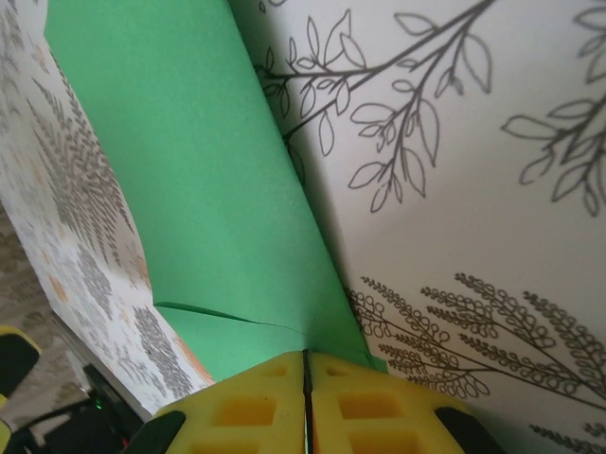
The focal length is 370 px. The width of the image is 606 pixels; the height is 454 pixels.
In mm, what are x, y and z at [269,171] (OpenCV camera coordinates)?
(-7, -11, 76)

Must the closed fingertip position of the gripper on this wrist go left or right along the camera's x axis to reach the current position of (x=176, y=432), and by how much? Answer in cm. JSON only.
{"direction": "left", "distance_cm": 2.1}

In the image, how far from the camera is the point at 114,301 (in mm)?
229

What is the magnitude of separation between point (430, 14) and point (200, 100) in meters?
0.05

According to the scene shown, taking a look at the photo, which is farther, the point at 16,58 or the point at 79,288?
the point at 79,288

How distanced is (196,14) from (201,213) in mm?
49

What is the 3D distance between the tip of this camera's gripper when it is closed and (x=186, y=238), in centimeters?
5.5

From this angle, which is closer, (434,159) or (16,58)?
(434,159)

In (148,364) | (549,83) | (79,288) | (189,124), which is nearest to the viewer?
(549,83)

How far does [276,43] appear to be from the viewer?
0.210 feet

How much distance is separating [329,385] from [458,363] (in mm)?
24

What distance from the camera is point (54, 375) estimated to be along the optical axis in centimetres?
62.7

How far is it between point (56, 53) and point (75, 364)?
621 millimetres

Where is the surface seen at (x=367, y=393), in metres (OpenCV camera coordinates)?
(0.012, 0.032, 0.070)

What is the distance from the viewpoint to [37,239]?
0.38 m

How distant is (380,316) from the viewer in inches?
2.79

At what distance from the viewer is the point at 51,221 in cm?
28.2

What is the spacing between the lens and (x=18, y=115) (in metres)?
0.23

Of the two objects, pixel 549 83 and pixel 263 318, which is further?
pixel 263 318

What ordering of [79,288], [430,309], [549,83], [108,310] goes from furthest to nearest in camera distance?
[79,288] > [108,310] > [430,309] > [549,83]

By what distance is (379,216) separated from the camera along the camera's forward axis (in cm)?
6.2

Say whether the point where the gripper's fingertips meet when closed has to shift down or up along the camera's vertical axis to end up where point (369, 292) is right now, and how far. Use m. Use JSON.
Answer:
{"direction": "up", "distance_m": 0.023}

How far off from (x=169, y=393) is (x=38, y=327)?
53.7 cm

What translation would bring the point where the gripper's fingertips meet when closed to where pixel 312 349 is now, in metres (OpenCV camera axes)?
(0.001, -0.006, -0.005)

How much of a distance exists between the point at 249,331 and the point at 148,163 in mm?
61

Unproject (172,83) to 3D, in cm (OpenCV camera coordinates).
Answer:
(-3.2, -3.4, 8.8)

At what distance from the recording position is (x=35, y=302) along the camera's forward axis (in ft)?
1.98
